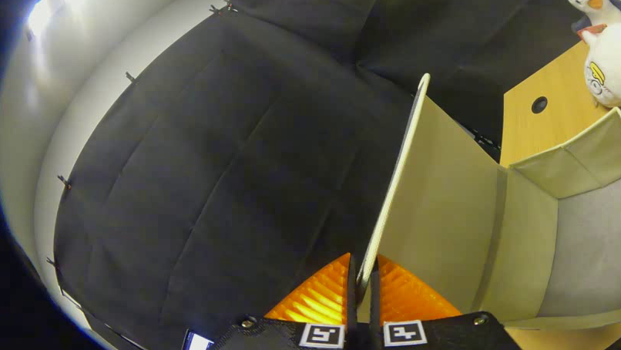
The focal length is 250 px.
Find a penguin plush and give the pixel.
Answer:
(590,0)

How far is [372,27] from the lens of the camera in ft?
2.42

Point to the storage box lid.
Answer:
(436, 209)

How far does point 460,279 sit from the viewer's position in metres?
0.18

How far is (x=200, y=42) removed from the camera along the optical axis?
91.1 centimetres

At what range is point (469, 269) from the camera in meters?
0.18

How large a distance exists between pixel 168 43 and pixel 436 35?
4.701ft

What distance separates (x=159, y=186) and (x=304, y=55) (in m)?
0.79

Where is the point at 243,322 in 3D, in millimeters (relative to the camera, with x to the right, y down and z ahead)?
(-28, 61, 74)

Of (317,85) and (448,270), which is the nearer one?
(448,270)

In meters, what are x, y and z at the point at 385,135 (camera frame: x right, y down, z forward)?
(0.265, -0.162, 0.862)

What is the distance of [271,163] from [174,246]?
461 millimetres

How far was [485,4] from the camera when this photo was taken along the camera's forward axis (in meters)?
0.42

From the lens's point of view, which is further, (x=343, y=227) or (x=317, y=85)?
(x=317, y=85)

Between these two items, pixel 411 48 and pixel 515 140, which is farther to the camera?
pixel 411 48

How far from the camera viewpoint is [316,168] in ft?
2.70

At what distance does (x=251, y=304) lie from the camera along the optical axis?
0.69 m

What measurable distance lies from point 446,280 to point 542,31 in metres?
0.79

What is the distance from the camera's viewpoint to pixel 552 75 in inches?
15.47
